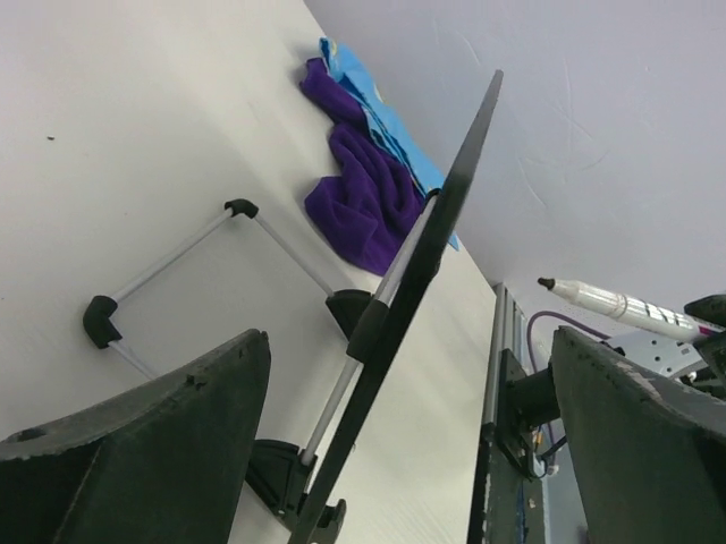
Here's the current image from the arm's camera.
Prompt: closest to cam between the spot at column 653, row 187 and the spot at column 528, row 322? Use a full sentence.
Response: Between the spot at column 653, row 187 and the spot at column 528, row 322, the one more in the foreground is the spot at column 653, row 187.

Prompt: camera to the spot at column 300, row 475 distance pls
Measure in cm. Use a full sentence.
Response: The spot at column 300, row 475 sits 26.7 centimetres from the camera.

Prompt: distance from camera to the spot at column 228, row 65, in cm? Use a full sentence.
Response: The photo places the spot at column 228, row 65 at a depth of 45.7 centimetres.

